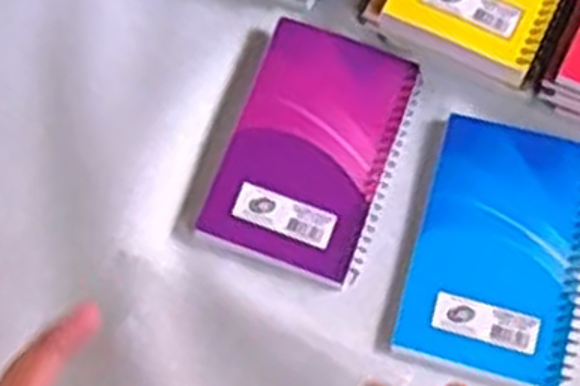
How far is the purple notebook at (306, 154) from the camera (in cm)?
56.3
